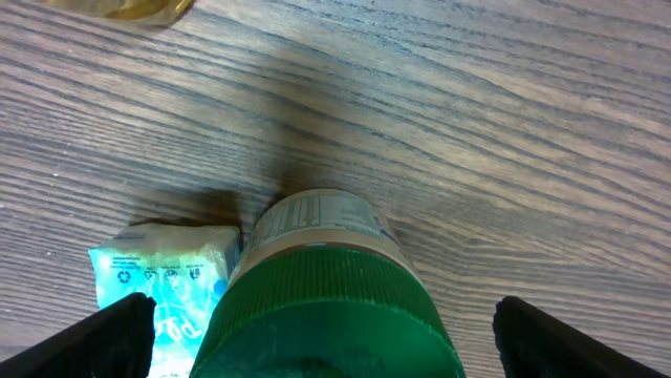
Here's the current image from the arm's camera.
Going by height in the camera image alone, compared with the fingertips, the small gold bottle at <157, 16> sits higher.
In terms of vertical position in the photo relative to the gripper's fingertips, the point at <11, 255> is further up.
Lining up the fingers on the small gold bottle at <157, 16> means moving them 2.4 in to the left and 3.0 in up.
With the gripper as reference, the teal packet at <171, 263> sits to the left.
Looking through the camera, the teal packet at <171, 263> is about 4.9 in away.
